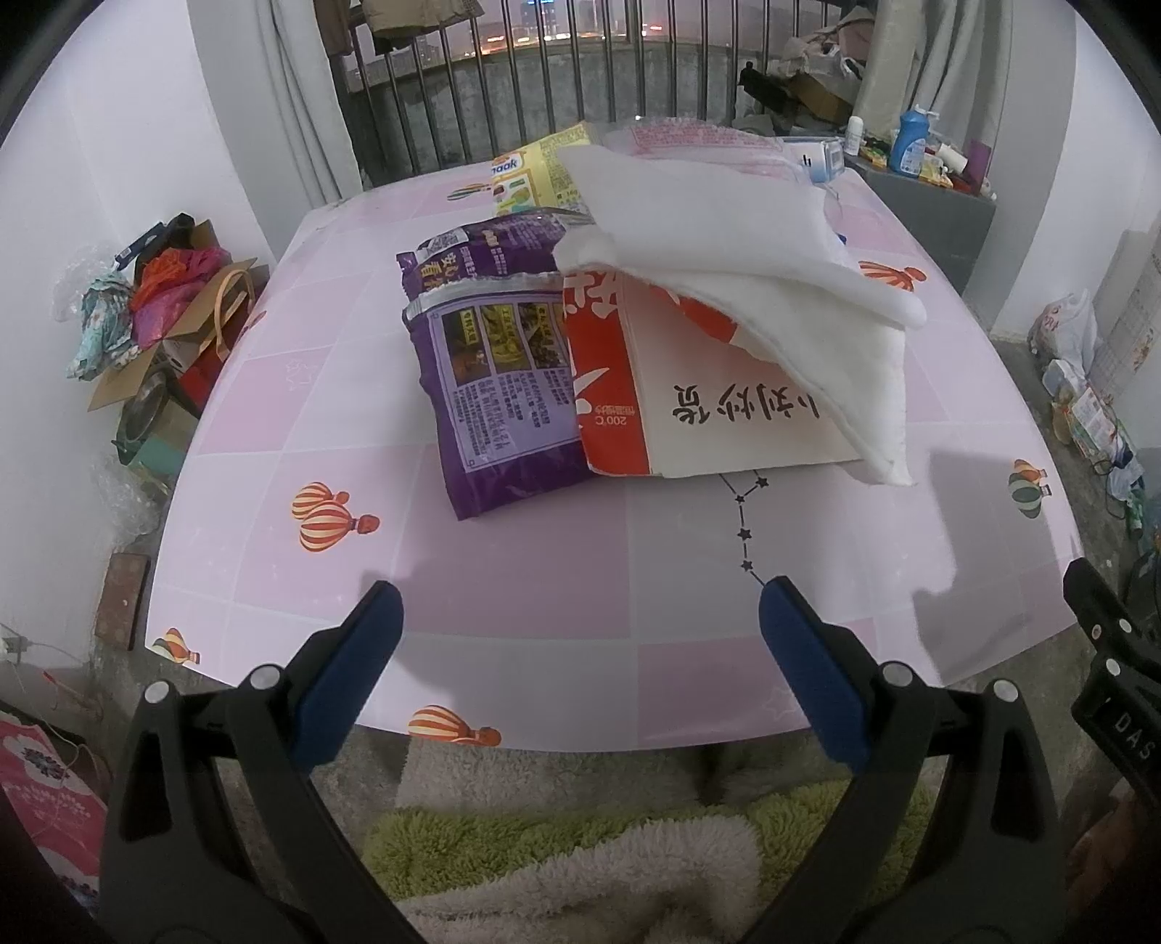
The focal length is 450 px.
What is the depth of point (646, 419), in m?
0.183
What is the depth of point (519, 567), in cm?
17.4
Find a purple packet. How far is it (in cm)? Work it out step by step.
Pixel: (490, 339)
Opposite edges: (433, 407), (571, 372)
Apparent size = √((571 - 433)² + (407 - 372)²) = 142 px
True size ≈ 6.0 cm
Distance from the camera = focal length · true size / apparent size = 450 · 6.0 / 142 = 19.0 cm
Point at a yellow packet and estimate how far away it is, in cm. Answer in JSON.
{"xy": [530, 178], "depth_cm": 27.5}
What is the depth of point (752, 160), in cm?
19.4
